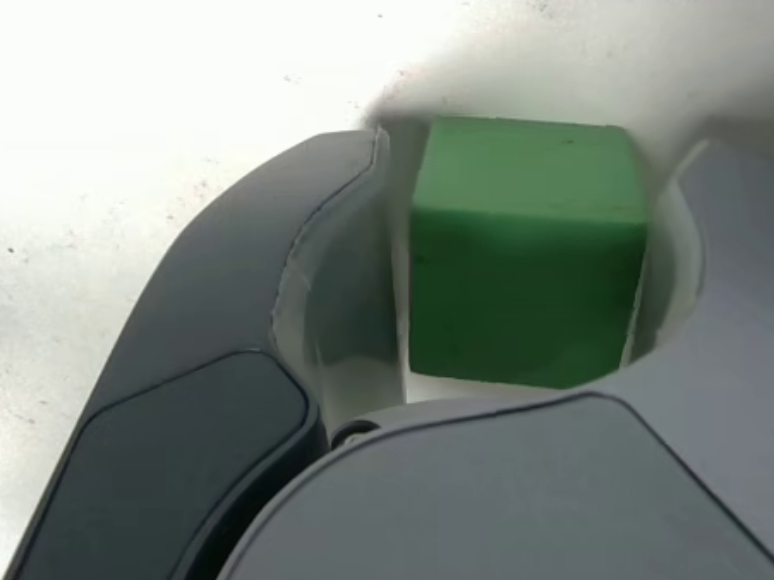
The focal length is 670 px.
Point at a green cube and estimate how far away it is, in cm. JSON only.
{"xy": [522, 249], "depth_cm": 11.5}
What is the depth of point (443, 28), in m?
0.138
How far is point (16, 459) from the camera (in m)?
0.247
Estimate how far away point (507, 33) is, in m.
0.137
